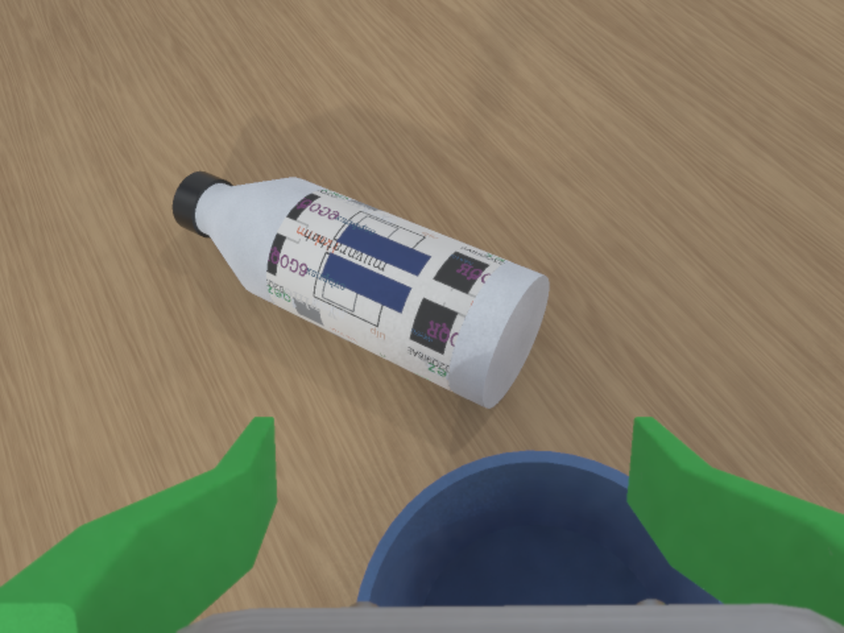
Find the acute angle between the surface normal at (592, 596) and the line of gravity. 0°
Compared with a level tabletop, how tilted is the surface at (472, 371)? 58°
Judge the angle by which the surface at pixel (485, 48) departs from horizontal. 0°
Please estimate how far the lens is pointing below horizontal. 60°
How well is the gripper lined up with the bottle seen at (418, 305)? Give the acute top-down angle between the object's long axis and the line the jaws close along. 31°
